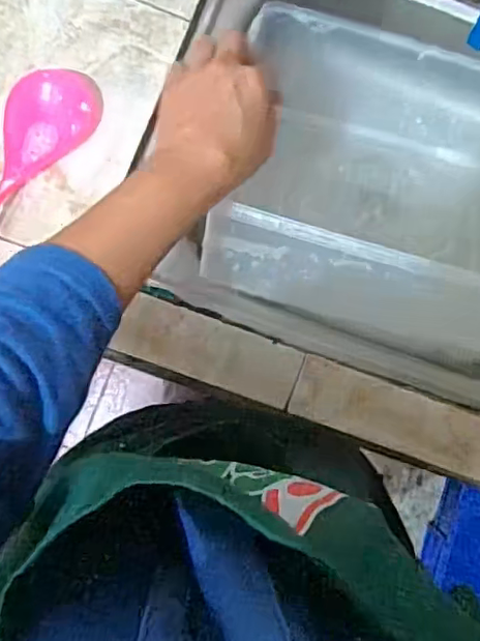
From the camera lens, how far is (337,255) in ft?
1.583

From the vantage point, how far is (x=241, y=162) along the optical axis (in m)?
0.410

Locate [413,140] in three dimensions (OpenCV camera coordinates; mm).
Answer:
(208, -216, 684)

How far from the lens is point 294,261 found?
503mm

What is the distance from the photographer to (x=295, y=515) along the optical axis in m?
0.352

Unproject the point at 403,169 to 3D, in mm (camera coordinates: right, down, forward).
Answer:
(191, -176, 670)

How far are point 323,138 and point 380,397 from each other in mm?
311

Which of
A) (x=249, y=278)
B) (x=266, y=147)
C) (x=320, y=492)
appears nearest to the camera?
(x=320, y=492)

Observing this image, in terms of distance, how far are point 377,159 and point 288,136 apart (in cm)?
10.7

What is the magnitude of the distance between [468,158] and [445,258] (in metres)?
0.139

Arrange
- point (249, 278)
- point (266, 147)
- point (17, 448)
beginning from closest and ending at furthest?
1. point (17, 448)
2. point (266, 147)
3. point (249, 278)

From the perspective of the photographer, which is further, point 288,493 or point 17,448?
point 288,493

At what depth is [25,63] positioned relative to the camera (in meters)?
0.547

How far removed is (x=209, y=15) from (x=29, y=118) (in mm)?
196

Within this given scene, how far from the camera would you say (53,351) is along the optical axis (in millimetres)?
327

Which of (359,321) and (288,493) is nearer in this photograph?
(288,493)

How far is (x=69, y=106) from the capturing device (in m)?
0.528

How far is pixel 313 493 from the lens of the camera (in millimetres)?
371

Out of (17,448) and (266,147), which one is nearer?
(17,448)

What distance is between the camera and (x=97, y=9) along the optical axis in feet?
1.791

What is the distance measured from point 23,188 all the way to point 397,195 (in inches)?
15.04

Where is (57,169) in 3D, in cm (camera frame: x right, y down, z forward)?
(-16.1, -13.7, 54.8)

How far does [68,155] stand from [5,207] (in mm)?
70
